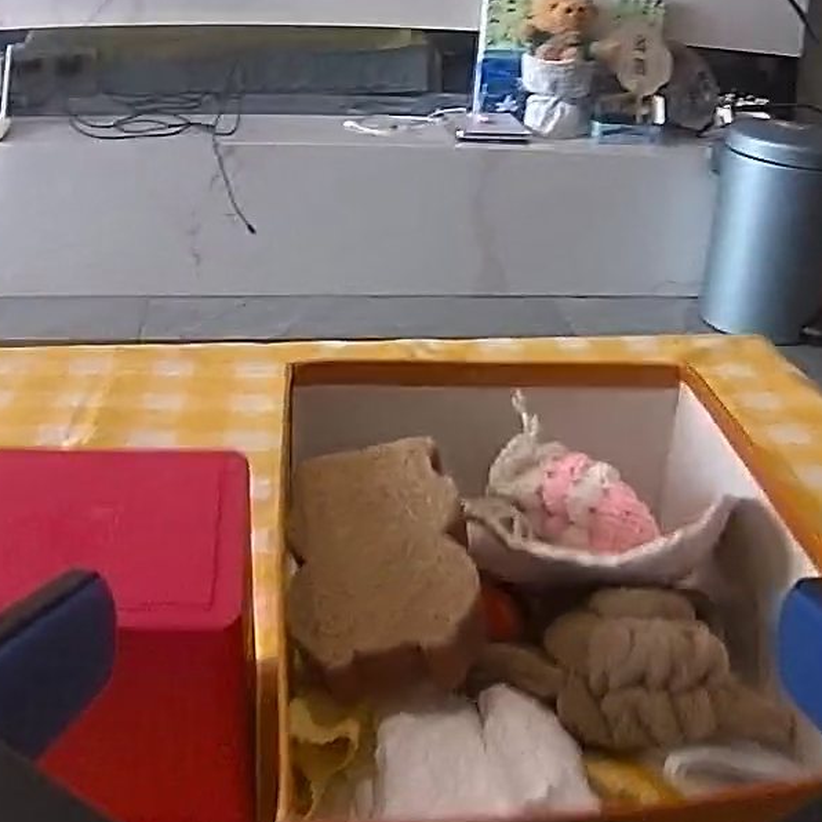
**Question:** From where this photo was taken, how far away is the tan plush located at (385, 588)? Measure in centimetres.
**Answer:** 37.7 centimetres from the camera.

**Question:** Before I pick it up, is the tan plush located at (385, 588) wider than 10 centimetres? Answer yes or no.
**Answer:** no

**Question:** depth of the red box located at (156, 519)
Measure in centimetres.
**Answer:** I'd estimate 36.2 centimetres.

